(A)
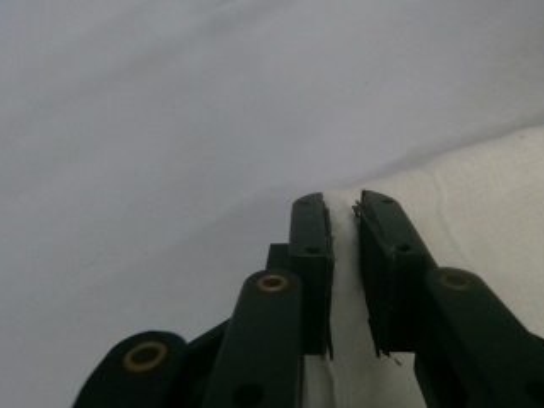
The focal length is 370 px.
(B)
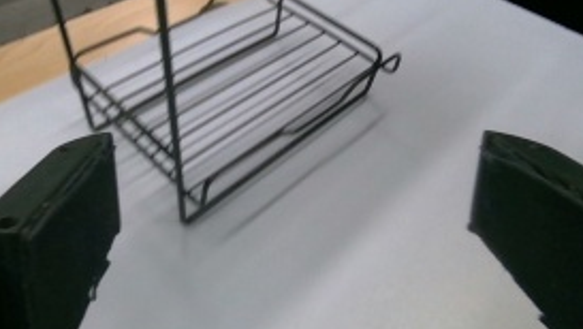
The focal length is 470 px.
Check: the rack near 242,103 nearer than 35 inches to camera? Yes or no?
yes
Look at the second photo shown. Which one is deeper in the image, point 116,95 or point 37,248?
point 116,95
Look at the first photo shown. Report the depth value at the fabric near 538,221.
3.8 inches
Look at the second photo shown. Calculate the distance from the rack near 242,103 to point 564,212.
12.1 inches
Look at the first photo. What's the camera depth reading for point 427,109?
5.4 inches
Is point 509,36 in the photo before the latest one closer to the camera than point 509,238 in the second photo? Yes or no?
no
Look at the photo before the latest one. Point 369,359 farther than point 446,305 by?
1.0 inches
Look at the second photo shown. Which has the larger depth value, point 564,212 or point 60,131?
point 60,131
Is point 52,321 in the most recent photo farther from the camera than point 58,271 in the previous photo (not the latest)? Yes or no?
no
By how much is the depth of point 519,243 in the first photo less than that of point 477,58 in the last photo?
14.1 inches
